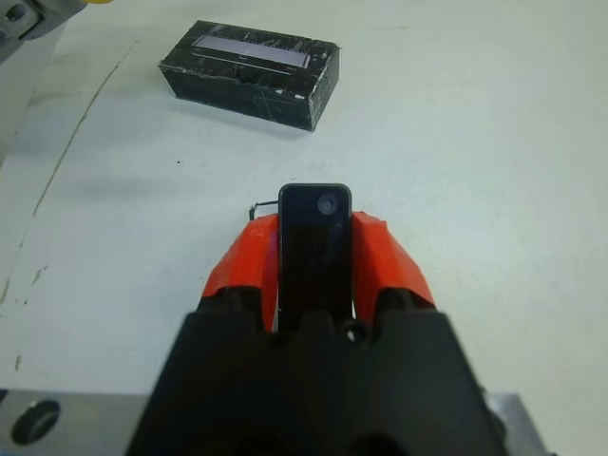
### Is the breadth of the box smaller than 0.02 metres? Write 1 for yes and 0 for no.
0

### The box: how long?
0.11 metres.

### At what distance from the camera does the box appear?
0.18 metres.

